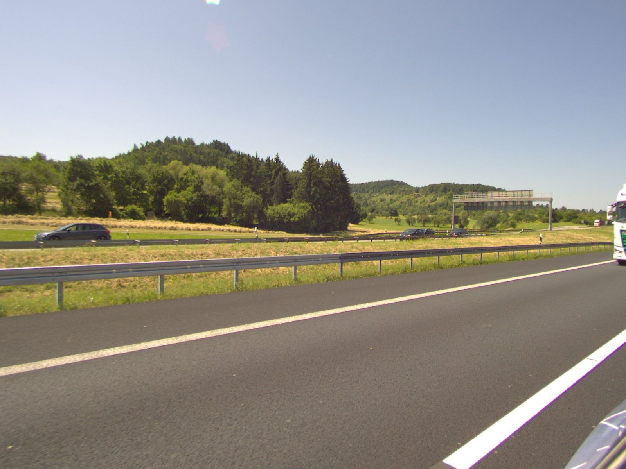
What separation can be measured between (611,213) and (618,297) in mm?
13005

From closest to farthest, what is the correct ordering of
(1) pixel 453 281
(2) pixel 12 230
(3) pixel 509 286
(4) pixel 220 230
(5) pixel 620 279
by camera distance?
(3) pixel 509 286 < (1) pixel 453 281 < (5) pixel 620 279 < (2) pixel 12 230 < (4) pixel 220 230

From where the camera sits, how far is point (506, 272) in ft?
47.1

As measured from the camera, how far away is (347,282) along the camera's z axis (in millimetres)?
10997

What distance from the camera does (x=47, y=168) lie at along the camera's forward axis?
5821 cm

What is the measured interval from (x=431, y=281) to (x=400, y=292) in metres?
2.47

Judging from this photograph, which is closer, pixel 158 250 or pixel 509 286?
pixel 509 286

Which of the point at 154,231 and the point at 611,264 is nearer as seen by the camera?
the point at 611,264

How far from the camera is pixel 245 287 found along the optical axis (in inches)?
392

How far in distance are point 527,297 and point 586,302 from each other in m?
1.10

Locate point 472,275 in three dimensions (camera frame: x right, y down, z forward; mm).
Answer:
(5365, 1330, 13237)

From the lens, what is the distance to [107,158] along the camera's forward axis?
70.2 metres

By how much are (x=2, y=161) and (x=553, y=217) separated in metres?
93.6

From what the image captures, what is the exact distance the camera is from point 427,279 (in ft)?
39.7

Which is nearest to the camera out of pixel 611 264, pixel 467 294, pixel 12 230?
pixel 467 294

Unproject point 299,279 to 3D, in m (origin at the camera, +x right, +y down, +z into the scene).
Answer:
(-0.40, 1.29, 11.52)

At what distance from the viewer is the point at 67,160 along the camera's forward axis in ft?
201

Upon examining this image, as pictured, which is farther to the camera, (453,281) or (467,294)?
(453,281)

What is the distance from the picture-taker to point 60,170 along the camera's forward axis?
62.2 metres

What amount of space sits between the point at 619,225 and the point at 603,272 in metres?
5.85

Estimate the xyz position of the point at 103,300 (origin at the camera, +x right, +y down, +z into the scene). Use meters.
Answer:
(-4.34, 1.32, 7.92)

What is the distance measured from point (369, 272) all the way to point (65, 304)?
9076mm

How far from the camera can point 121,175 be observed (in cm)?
7284
